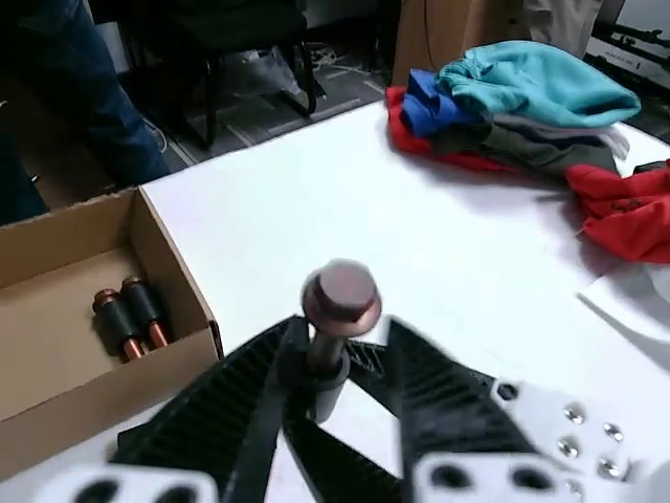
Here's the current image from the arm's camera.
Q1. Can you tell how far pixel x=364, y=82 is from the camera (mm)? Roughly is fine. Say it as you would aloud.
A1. Two thousand two hundred fifteen millimetres

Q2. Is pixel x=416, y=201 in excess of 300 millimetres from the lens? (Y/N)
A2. Y

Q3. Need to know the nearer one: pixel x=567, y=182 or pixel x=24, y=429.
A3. Pixel x=24, y=429

